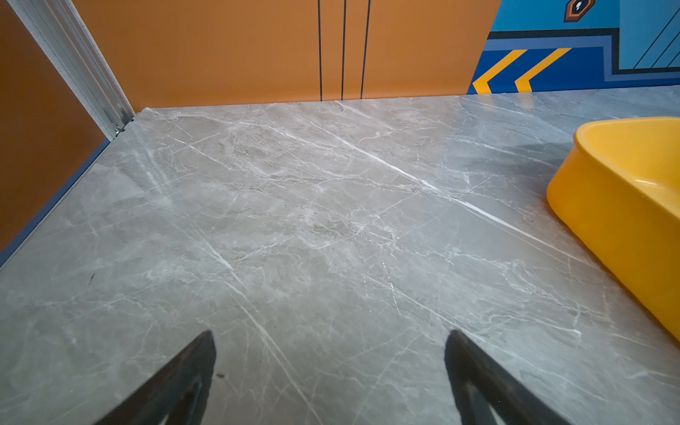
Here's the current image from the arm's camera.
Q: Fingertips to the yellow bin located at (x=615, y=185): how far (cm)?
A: I estimate 23.2 centimetres.
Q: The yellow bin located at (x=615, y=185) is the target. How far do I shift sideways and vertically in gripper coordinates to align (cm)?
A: It's 20.8 centimetres to the right and 2.4 centimetres up in the gripper's frame.
